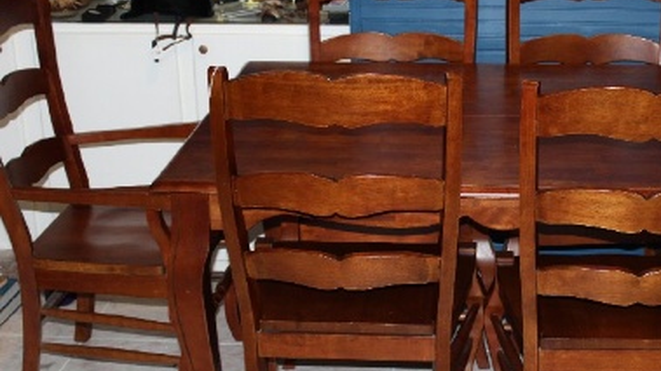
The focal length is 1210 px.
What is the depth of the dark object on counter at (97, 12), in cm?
377.5
